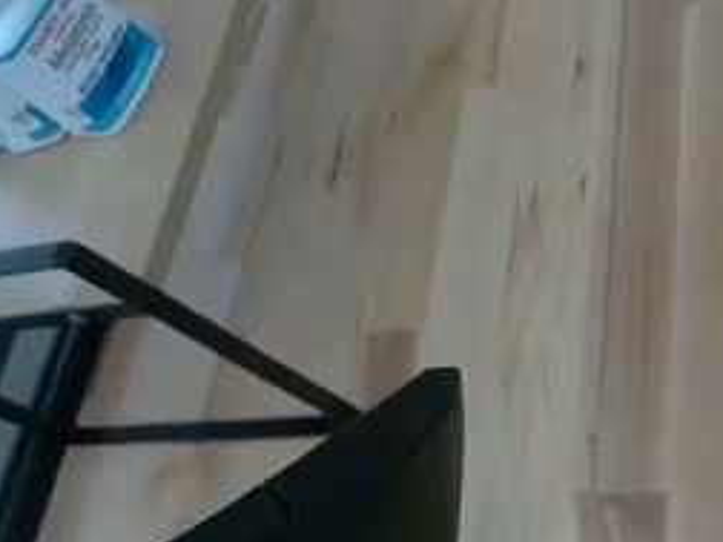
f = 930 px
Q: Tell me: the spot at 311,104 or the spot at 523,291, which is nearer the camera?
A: the spot at 523,291
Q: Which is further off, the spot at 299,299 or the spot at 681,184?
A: the spot at 299,299
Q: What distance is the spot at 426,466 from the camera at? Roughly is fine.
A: 3 in
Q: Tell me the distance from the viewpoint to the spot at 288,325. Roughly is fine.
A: 21 in
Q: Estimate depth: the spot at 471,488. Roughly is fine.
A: 16 in
